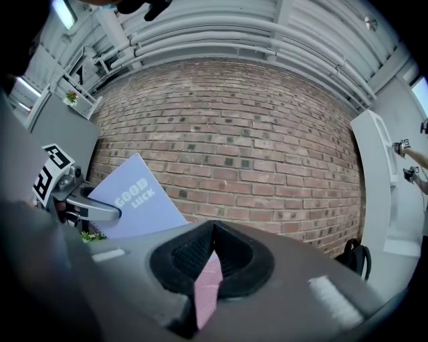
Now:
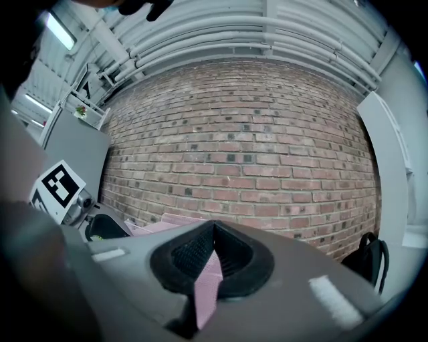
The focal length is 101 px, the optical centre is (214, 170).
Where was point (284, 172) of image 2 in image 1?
[279, 180]
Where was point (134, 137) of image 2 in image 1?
[126, 130]
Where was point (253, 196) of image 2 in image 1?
[249, 201]
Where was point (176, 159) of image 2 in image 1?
[171, 158]
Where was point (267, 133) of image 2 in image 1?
[266, 140]
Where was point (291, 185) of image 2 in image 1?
[285, 192]
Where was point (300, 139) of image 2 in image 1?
[296, 148]
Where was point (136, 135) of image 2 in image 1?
[128, 128]
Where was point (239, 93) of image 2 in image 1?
[240, 96]
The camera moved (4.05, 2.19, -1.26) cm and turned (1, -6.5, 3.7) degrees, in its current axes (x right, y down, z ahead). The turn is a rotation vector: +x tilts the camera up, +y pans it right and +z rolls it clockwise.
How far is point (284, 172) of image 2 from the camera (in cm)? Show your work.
Same point in image 1: (279, 180)
Lens distortion: too large to triangulate
Depth by eye ≈ 42.4 cm
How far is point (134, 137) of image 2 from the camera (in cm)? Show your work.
Same point in image 1: (126, 130)
Lens distortion: too large to triangulate
Depth by eye ≈ 65.0 cm
